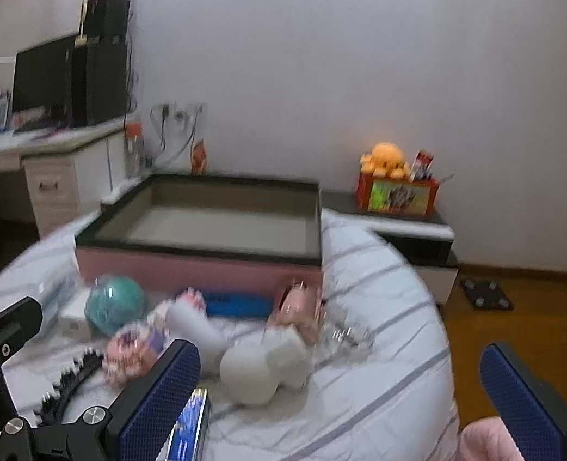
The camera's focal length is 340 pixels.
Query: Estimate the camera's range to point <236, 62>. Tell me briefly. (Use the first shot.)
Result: Point <236, 62> is at a depth of 135.0cm.
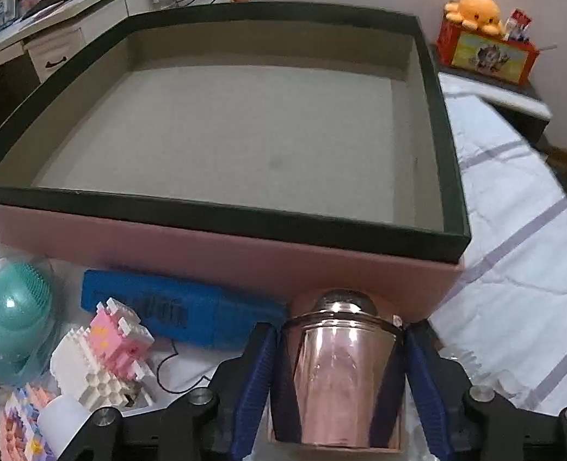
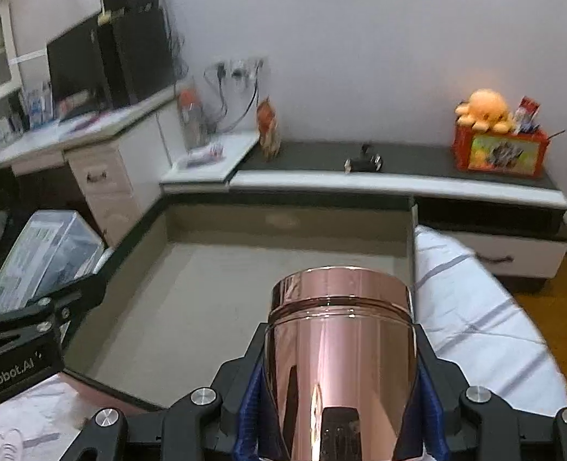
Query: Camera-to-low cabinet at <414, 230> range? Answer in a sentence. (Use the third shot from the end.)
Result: Relative to the camera, the low cabinet at <414, 230> sits at a depth of 122.7cm.
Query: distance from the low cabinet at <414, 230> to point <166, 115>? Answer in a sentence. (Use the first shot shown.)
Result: Between the low cabinet at <414, 230> and point <166, 115>, the distance is 121.9cm.
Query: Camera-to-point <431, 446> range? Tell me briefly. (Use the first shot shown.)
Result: Point <431, 446> has a depth from the camera of 19.5cm.
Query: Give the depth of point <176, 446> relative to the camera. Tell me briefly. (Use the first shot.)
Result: In camera coordinates, point <176, 446> has a depth of 17.7cm.
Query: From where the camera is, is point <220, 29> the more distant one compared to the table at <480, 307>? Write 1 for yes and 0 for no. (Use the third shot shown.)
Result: 1
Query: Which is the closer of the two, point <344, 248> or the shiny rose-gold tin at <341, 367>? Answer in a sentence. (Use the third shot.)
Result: Between point <344, 248> and the shiny rose-gold tin at <341, 367>, the one closer to the camera is the shiny rose-gold tin at <341, 367>.
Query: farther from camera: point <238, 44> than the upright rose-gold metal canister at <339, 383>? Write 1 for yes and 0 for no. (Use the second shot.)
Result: 1
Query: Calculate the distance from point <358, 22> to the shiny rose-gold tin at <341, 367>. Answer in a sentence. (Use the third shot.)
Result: The actual distance between point <358, 22> and the shiny rose-gold tin at <341, 367> is close to 125.4cm.
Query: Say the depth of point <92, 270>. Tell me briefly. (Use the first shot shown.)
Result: Point <92, 270> lies at roughly 33.9cm from the camera.
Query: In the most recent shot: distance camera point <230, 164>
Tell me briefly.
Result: The camera is separated from point <230, 164> by 120.5cm.
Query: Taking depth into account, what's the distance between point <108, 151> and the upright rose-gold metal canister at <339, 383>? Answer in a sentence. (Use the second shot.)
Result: A string stretched from point <108, 151> to the upright rose-gold metal canister at <339, 383> would measure 21.4cm.
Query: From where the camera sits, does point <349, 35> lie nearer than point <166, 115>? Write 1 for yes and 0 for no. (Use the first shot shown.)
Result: 1
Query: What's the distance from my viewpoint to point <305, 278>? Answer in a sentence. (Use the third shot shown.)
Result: Relative to the camera, point <305, 278> sits at a depth of 9.4cm.
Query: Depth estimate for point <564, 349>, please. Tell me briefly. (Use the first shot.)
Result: The photo places point <564, 349> at a depth of 109.8cm.
